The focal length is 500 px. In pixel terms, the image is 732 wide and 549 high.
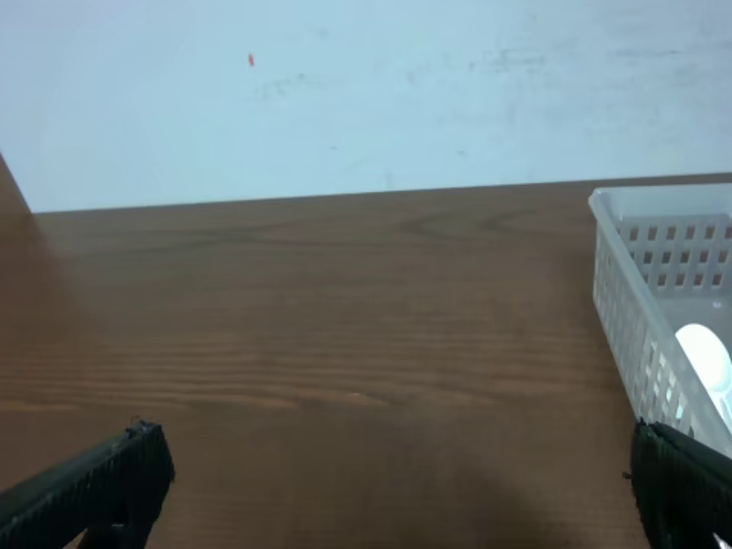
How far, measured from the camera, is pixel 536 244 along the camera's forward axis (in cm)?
47.5

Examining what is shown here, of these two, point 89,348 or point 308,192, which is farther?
point 308,192

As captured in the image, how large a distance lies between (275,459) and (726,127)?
0.572 metres

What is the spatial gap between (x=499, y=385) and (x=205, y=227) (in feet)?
1.321

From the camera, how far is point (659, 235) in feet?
1.162

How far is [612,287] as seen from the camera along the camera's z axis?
12.56 inches

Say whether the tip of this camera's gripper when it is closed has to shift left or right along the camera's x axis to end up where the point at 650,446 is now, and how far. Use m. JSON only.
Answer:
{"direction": "right", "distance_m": 0.046}

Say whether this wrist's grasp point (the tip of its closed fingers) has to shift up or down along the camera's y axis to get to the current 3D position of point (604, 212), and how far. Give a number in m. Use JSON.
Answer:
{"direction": "up", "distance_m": 0.076}

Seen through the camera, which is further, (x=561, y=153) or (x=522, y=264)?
(x=561, y=153)

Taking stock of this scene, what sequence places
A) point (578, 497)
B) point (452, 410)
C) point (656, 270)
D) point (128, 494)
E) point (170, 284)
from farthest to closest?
point (170, 284), point (656, 270), point (452, 410), point (578, 497), point (128, 494)

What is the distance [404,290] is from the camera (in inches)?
17.12

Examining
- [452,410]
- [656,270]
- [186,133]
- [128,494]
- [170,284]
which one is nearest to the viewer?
[128,494]

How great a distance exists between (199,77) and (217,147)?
0.081 metres

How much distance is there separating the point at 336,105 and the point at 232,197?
18.4 centimetres

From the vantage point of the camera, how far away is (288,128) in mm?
580

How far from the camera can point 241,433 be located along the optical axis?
0.319 metres

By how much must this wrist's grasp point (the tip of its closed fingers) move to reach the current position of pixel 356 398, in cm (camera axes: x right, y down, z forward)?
(-1.1, 5.0, 23.8)

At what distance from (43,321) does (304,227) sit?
261 millimetres

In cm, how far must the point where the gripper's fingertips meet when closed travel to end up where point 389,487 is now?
19.7

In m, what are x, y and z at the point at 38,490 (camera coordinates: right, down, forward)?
(-0.043, 0.029, 0.068)

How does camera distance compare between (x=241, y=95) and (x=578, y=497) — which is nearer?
(x=578, y=497)

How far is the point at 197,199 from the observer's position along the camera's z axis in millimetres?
648

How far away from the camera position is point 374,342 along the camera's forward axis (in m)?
0.379

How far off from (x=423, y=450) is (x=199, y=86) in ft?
1.546

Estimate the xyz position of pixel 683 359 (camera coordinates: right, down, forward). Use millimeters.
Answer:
(141, 37, 210)

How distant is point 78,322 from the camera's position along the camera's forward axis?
1.478 ft

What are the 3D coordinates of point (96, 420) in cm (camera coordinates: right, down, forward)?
(-18.3, 9.9, 34.6)
